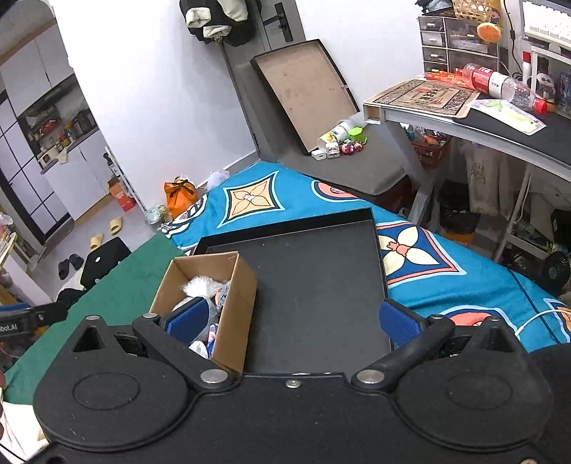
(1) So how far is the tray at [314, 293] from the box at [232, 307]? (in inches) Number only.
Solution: 6
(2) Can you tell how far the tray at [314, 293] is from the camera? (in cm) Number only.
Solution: 45
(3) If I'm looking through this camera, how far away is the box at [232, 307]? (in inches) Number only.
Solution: 15
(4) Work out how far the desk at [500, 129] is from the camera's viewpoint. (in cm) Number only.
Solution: 29
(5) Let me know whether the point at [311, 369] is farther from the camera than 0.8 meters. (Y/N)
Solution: N
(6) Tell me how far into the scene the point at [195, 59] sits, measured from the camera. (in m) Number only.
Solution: 1.28
